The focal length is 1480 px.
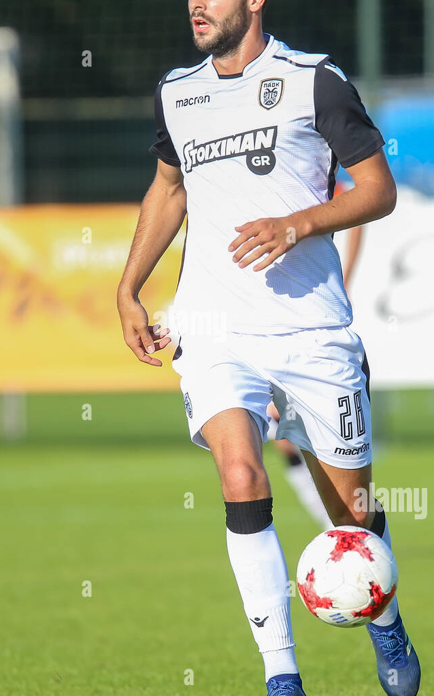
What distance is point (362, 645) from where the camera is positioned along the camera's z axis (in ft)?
22.2

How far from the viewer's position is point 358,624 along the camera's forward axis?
4.64m

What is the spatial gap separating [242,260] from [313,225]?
10.1 inches

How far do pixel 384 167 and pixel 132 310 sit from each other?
38.7 inches

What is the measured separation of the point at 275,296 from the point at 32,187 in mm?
23924

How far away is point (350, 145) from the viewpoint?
4625mm

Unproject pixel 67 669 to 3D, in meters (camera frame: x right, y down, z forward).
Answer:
(-0.62, 1.34, 6.15)

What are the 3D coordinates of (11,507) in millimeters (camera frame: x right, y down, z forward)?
(-1624, 1263, 11661)

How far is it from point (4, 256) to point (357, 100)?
11.0 m

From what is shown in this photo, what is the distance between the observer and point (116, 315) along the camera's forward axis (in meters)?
14.9

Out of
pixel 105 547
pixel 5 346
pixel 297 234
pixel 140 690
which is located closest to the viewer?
pixel 297 234

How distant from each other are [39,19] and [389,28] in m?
7.77

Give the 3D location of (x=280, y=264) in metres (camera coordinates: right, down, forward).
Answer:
(0.21, -0.27, 4.79)

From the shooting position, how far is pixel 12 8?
33.4 meters

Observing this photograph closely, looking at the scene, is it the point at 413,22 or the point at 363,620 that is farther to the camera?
the point at 413,22

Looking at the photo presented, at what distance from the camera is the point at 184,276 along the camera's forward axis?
16.1 ft

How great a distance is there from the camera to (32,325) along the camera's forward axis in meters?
15.2

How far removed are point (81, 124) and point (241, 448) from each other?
62.4 ft

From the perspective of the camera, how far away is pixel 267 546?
4657 millimetres

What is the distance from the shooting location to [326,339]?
15.6 feet

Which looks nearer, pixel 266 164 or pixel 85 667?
pixel 266 164

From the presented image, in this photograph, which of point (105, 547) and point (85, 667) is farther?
point (105, 547)

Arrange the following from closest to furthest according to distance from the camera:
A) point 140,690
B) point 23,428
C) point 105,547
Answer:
point 140,690
point 105,547
point 23,428
